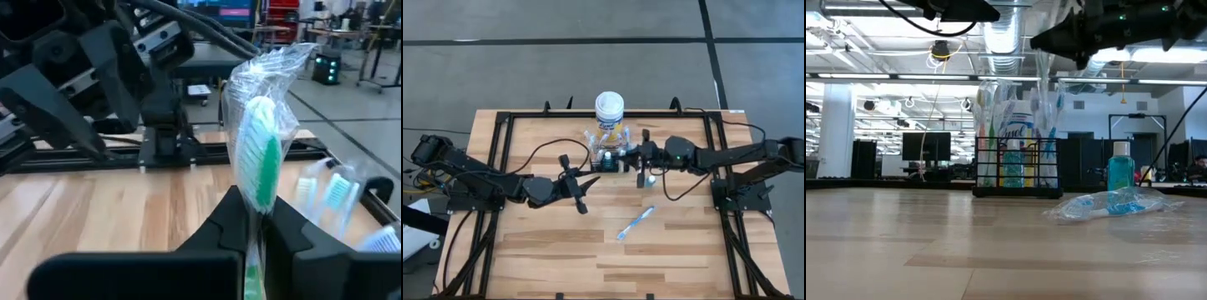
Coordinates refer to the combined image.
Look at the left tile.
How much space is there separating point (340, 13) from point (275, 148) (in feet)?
18.208

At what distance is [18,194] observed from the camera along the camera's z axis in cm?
52.8

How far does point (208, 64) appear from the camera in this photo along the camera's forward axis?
99.4cm

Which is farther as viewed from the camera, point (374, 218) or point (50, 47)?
point (374, 218)

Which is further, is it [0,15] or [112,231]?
[112,231]

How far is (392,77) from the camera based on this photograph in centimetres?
436.7

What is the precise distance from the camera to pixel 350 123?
3064 mm

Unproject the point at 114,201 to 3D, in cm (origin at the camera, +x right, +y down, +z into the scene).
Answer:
(-15.3, 9.4, 50.4)

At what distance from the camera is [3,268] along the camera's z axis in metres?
0.383

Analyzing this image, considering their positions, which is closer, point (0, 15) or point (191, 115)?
point (0, 15)

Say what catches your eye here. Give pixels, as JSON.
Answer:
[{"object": "clear plastic wrapper", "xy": [261, 158]}]

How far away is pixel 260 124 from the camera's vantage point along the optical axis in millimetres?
78

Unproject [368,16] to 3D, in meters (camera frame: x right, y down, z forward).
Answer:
(2.746, -2.178, 4.175)

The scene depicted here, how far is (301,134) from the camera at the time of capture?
75.5 cm

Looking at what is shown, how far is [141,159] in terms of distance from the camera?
1.950 feet

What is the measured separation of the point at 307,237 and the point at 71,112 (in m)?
0.148

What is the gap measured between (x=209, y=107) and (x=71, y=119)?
10.657ft

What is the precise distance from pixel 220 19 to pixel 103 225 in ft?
2.499
